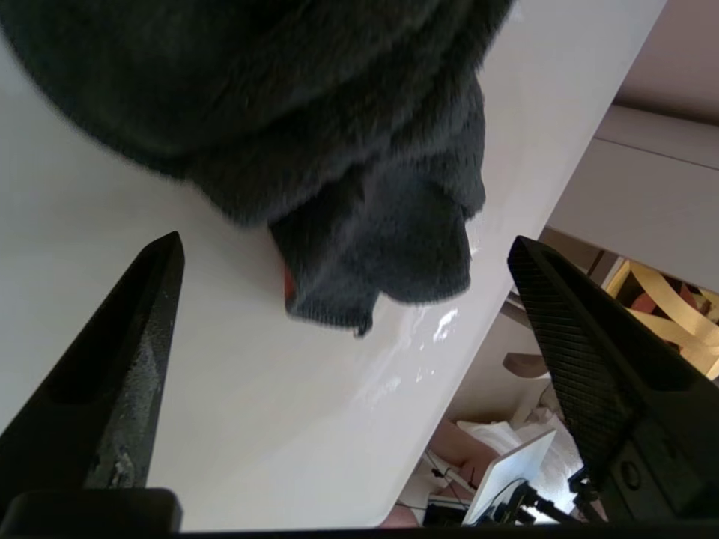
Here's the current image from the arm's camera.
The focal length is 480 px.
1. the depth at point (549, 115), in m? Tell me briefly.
Point (549, 115) appears at a camera distance of 0.239 m.
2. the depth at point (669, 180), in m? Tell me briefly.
Point (669, 180) appears at a camera distance of 0.607 m.
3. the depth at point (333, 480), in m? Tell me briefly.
Point (333, 480) appears at a camera distance of 0.257 m.
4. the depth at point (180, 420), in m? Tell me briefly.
Point (180, 420) appears at a camera distance of 0.165 m.
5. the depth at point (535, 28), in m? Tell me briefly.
Point (535, 28) appears at a camera distance of 0.201 m.
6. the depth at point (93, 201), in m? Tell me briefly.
Point (93, 201) appears at a camera distance of 0.113 m.
